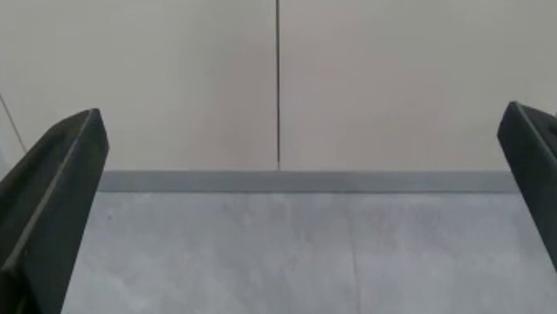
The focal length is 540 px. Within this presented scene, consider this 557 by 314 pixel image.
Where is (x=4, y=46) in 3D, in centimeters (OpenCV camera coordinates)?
(-38.2, -15.3, 72.9)

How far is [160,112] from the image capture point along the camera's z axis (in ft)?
2.670

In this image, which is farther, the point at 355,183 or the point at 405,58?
the point at 355,183

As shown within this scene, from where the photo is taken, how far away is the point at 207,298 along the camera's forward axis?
0.887 metres

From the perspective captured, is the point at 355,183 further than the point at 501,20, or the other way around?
the point at 355,183

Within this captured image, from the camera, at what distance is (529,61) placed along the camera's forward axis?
74.1 centimetres

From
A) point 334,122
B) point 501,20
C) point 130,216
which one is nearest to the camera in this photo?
point 501,20

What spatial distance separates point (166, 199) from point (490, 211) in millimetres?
613

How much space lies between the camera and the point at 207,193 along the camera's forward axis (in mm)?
1050

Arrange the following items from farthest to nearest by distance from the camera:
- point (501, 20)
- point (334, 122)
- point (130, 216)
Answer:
1. point (130, 216)
2. point (334, 122)
3. point (501, 20)

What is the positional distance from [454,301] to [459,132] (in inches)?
10.73

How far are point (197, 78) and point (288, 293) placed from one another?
1.263ft

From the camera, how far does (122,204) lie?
1034 mm

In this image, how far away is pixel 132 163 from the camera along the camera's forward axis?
89.5 centimetres

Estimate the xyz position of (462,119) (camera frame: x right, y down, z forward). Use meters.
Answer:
(0.278, -0.058, 0.819)

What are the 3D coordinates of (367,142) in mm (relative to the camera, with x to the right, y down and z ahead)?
(140, -25, 857)

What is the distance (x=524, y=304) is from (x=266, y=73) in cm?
55.0

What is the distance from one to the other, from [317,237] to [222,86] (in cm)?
35.2

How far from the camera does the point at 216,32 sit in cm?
70.8

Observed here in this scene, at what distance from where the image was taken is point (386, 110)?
80.9 cm

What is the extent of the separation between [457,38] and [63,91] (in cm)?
56.6

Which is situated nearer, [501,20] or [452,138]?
[501,20]

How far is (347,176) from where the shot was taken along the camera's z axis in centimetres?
101.3
